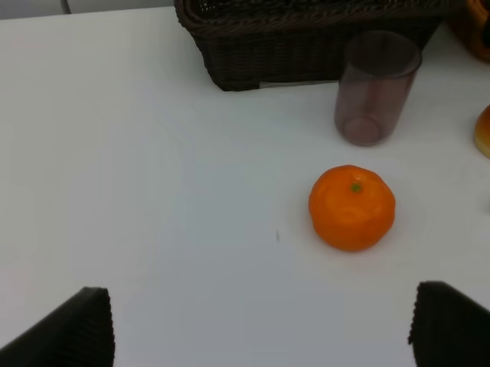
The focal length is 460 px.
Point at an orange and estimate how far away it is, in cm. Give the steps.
Position in the image: (352, 207)
Edges: (320, 177), (380, 238)
Size in the image = √((380 − 320)² + (238 − 177)²) = 86 px
Physical size ≈ 7.4 cm
Depth = focal length × physical size / size in the image = 460 × 7.4 / 86 = 39.6 cm
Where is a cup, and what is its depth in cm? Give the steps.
Position in the image: (375, 87)
Edges: (349, 142), (393, 32)
Size in the image = √((393 − 349)² + (142 − 32)²) = 118 px
Physical size ≈ 11.5 cm
Depth = focal length × physical size / size in the image = 460 × 11.5 / 118 = 44.8 cm
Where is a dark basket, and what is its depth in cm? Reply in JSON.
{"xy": [306, 53], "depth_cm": 51.4}
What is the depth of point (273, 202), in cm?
45.8
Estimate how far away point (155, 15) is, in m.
0.637
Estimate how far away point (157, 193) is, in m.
0.466
